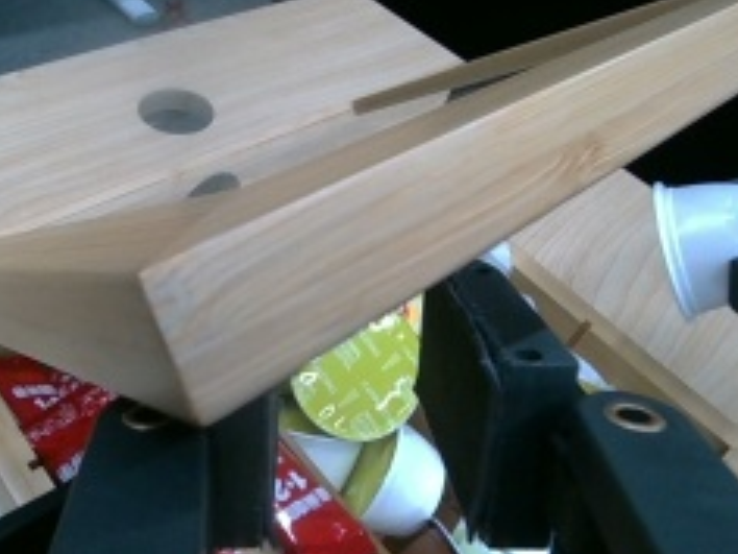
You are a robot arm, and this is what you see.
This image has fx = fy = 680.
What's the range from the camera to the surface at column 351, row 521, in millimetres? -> 204 mm.
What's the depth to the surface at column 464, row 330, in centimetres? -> 8.7 cm.
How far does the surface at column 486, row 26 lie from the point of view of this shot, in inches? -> 45.9 in.
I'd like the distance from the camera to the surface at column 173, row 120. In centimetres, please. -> 43.1 cm.
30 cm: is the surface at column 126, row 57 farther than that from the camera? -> Yes.
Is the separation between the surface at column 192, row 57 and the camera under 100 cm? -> Yes.
